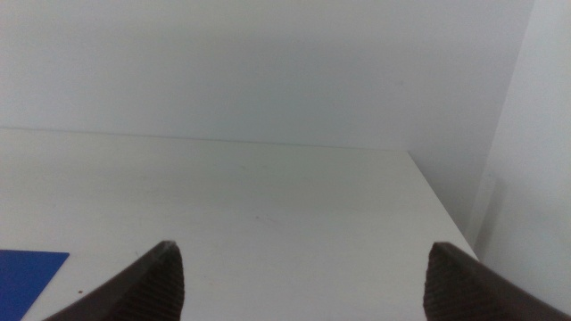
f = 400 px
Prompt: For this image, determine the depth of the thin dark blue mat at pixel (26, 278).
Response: around 352 mm

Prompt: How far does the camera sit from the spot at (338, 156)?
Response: around 641 mm

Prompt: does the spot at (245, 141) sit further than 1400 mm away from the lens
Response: no

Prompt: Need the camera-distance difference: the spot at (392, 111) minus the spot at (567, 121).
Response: around 150 mm

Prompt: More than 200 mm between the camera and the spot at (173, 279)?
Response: no

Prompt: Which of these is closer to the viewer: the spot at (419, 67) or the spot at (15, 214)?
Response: the spot at (15, 214)

